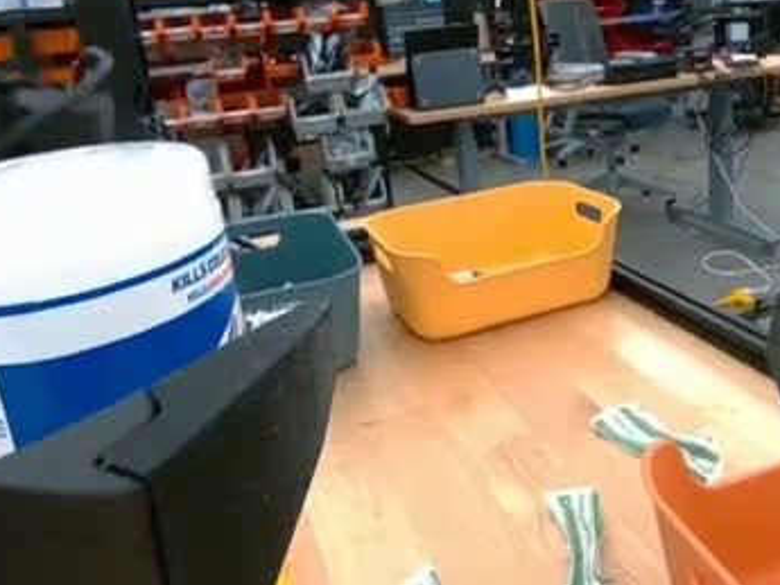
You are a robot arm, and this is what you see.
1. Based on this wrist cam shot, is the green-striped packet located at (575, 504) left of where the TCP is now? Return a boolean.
false
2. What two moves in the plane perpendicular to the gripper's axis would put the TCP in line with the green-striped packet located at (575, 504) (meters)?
Shift 0.037 m right and 0.222 m down.
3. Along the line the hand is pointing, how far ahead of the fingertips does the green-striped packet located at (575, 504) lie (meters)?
I'd say 0.200 m.
